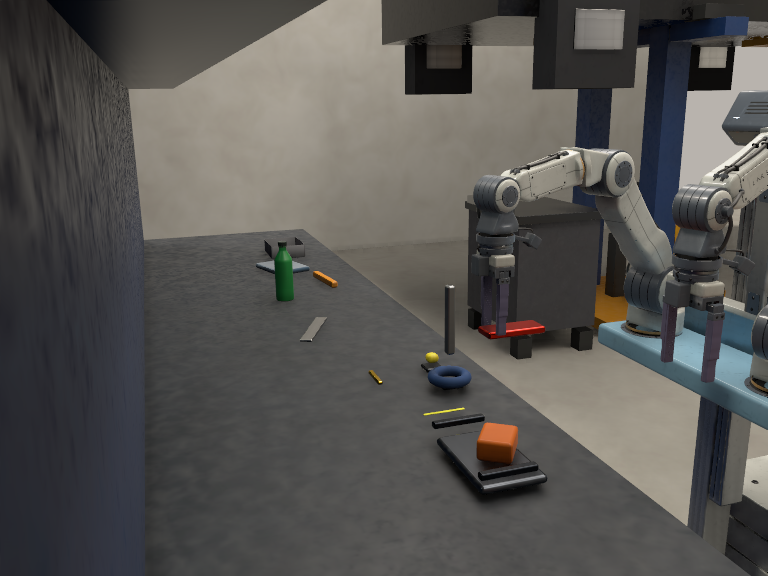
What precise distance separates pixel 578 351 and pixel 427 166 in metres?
3.84

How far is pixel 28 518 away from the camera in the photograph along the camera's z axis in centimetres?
31.7

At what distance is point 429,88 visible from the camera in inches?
227.49

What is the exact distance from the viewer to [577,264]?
4435mm

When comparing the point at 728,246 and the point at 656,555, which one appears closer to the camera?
the point at 656,555

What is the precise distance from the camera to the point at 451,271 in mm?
6778

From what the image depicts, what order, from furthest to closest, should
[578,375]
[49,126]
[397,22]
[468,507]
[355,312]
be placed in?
1. [397,22]
2. [578,375]
3. [355,312]
4. [468,507]
5. [49,126]

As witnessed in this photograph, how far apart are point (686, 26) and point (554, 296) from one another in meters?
1.80

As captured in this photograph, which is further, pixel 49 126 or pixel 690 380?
pixel 690 380

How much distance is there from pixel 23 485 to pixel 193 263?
307.6 centimetres

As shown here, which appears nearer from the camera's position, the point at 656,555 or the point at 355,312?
the point at 656,555

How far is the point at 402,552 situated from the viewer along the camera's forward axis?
45.66 inches

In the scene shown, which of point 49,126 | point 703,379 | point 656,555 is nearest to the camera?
point 49,126

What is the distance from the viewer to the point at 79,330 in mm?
572

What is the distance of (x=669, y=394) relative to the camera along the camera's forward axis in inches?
153.30

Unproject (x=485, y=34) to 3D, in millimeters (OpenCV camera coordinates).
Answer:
(692, -1729, 4877)

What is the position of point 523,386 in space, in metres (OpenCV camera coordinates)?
(0.787, 0.556, 4.035)

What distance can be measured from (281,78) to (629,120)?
13.796ft

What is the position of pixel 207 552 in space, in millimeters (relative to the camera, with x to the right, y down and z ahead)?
(-288, 432, 1168)

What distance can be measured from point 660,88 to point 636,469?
260.6 cm

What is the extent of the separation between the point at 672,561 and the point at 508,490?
31.1cm

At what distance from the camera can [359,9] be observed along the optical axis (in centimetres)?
728.8

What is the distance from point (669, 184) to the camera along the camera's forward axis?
4.71 metres
